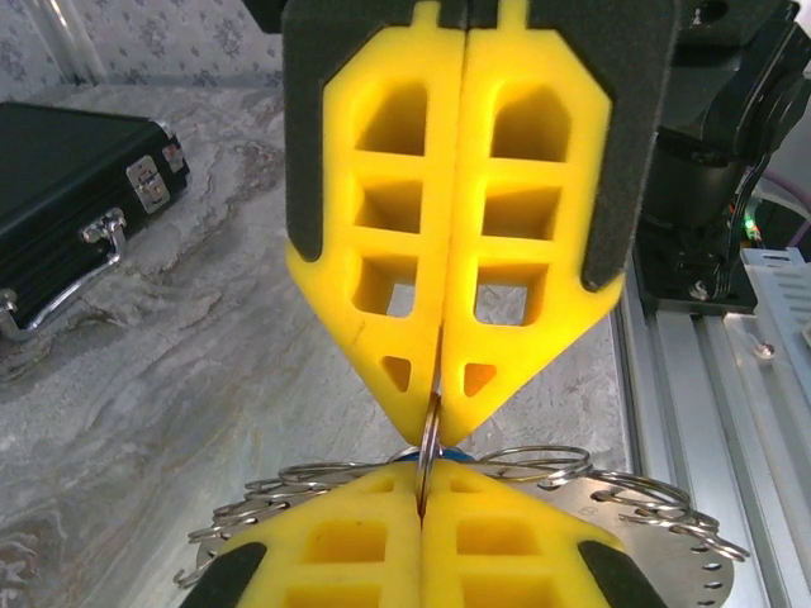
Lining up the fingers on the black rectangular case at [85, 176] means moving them 0.240 m to the left and 0.002 m up.
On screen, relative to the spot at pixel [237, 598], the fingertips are higher.
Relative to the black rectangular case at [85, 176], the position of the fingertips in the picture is lower.
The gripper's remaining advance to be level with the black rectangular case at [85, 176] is 0.289 m.
